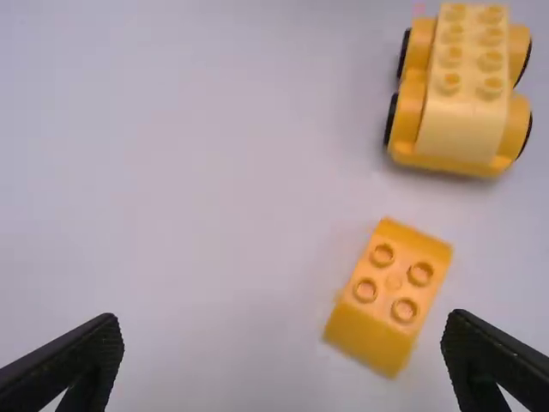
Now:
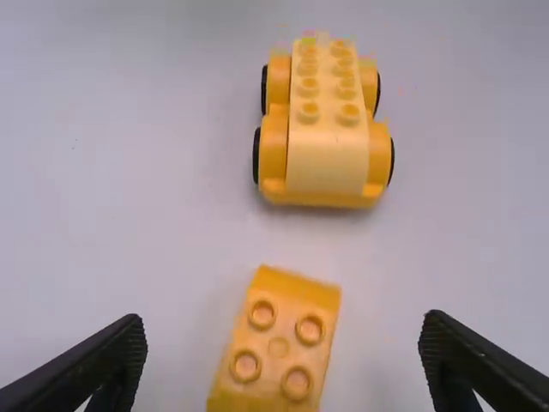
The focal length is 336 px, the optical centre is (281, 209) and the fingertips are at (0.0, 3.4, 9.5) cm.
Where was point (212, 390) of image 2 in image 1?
[337, 303]
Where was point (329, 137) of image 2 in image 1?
[467, 109]
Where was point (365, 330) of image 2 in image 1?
[471, 285]
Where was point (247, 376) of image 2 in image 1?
[366, 297]
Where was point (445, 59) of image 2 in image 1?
out of view
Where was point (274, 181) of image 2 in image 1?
[404, 144]
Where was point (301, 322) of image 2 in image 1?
[415, 266]
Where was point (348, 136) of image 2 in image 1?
[486, 109]
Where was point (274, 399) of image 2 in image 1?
[385, 317]
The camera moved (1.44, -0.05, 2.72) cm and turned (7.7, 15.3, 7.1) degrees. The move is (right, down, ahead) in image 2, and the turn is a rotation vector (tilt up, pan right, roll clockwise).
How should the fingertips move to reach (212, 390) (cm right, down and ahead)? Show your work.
In image 1: (337, 303)
Lens distortion: small
Corrected for the turn = (337, 303) rotated by (-7.7, -15.3, -7.1) degrees = (262, 350)
Disparity in x = 262 - 212 = 50 px
Pixels from centre = 262 - 281 = -19 px
Depth = (focal length · move right - pixels from centre · move ahead) / disparity = (336 · 1.44 - (-19) · 2.72) / 50 = (483.84 - (-51.68)) / 50 = 535.52 / 50 = 10.7 cm
Right of the camera = (x - centre x) · depth / focal length = (212 - 281) · 10.7 / 336 = -2.2 cm
Down from the camera = (y - centre y) · depth / focal length = (390 - 209) · 10.7 / 336 = 5.8 cm
Offset = (right, down, depth) - fingertips = (-2.2, 5.8, 10.7) - (0.0, 3.4, 9.5) = (-2.2, 2.4, 1.2) cm
Would the fingertips close on that exact spot? no
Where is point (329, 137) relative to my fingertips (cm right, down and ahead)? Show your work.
In image 1: (467, 109)
Lens distortion: small, but there's too little parallax to triangulate reliably
Depth ≈ 13.4 cm
Right of the camera = (x - centre x) · depth / focal length = (329 - 281) · 13.4 / 336 = 1.9 cm
Down from the camera = (y - centre y) · depth / focal length = (137 - 209) · 13.4 / 336 = -2.9 cm
Offset = (right, down, depth) - fingertips = (1.9, -2.9, 13.4) - (0.0, 3.4, 9.5) = (1.9, -6.3, 3.9) cm
Would the fingertips close on that exact spot? no
